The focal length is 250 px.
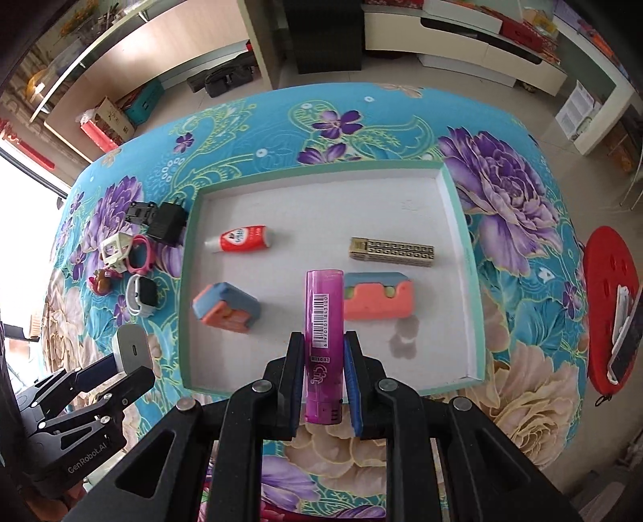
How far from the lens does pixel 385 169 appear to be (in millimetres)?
247

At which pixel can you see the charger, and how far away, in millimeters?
[130,347], 138 millimeters

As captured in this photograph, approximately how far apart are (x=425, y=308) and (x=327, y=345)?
145 millimetres

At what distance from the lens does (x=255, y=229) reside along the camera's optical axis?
0.242 metres

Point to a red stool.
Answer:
(610, 305)

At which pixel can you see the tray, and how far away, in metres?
[185, 305], 0.235 metres

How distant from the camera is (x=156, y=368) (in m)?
0.241

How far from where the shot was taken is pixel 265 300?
24.4 cm

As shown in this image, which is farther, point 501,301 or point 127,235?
point 127,235

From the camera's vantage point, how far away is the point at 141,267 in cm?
26.5

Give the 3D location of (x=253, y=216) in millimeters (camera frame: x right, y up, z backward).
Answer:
(-77, 69, -270)

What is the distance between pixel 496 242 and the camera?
0.739 feet

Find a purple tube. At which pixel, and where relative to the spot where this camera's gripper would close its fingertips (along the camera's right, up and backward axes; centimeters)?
[323, 321], offset (0.0, 1.5, 1.2)

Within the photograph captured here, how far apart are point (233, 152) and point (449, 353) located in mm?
360

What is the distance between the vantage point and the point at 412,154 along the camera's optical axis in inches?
10.36

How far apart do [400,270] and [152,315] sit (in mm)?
300

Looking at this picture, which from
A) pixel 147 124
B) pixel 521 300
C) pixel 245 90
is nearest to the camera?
pixel 521 300

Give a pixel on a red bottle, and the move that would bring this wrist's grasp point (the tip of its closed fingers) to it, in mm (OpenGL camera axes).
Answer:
(241,239), offset (-82, 74, -112)

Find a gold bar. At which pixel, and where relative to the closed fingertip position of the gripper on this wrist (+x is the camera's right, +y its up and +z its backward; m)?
(391, 251), offset (0.064, 0.059, -0.091)

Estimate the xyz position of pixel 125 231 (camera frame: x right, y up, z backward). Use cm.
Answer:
(-31.5, 7.1, -30.1)

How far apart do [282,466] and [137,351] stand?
18.3cm

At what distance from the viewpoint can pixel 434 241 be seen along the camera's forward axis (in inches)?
9.34
